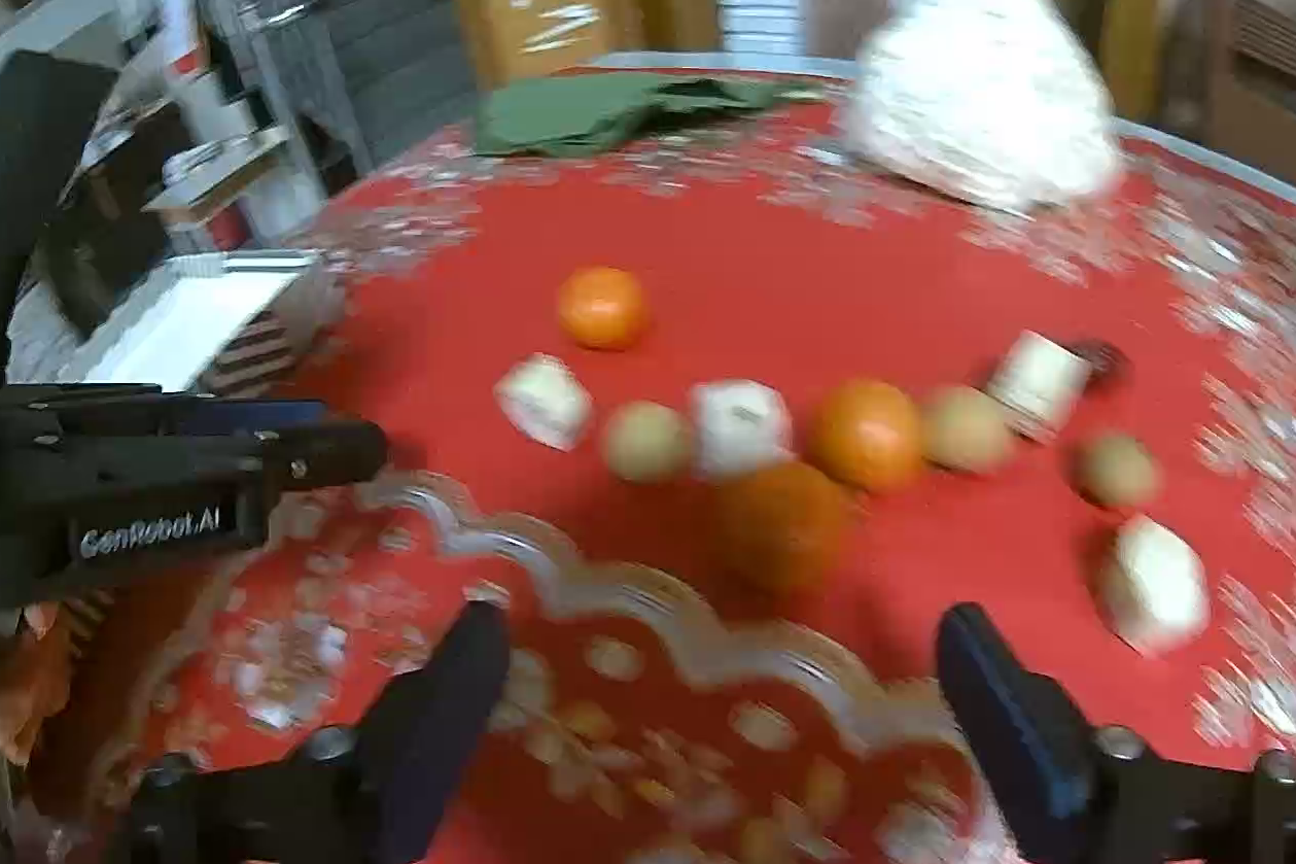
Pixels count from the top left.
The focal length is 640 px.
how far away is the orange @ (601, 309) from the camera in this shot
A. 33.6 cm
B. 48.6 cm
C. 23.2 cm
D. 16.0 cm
C
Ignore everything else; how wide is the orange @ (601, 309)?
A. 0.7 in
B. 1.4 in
B
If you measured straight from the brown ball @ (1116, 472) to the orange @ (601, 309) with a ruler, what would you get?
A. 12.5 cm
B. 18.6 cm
B
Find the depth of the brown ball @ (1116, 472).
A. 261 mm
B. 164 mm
B
